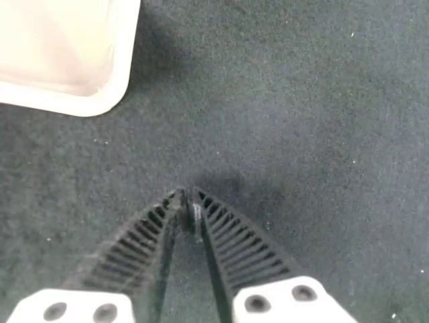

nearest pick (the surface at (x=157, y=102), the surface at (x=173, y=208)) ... the surface at (x=173, y=208)
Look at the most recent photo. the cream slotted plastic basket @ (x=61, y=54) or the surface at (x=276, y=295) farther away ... the cream slotted plastic basket @ (x=61, y=54)
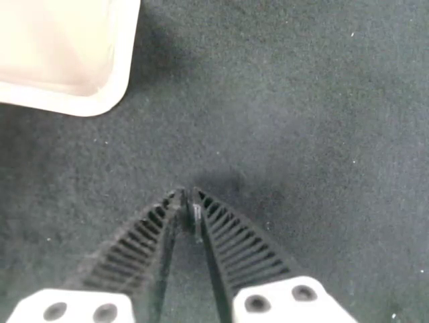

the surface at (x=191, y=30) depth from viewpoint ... 14.7 cm
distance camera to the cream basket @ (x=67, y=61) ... 13.1 cm
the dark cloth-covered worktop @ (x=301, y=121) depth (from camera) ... 15.6 cm
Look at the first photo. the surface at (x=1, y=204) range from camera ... 12.3 cm
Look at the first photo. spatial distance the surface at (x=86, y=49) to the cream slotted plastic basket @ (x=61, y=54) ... 1.0 cm
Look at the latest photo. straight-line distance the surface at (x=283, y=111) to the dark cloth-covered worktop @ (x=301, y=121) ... 1.1 cm
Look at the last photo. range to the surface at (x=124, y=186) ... 13.5 cm
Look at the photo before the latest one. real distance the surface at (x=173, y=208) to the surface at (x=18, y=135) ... 7.4 cm
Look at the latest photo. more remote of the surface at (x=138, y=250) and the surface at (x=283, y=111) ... the surface at (x=283, y=111)
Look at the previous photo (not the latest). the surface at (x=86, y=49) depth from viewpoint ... 13.3 cm
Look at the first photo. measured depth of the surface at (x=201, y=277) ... 13.9 cm
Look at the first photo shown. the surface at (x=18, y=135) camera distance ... 12.6 cm
